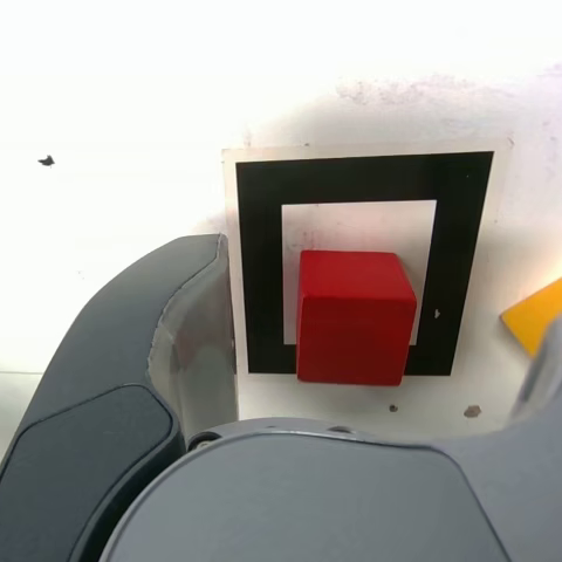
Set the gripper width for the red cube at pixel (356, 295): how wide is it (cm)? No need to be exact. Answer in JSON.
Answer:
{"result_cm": 4}
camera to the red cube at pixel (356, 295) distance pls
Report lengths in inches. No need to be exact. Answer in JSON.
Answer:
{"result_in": 6}
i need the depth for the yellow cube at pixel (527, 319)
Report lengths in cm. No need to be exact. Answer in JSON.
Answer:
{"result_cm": 19}
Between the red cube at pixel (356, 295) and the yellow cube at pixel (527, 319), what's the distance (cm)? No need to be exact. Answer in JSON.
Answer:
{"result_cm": 9}
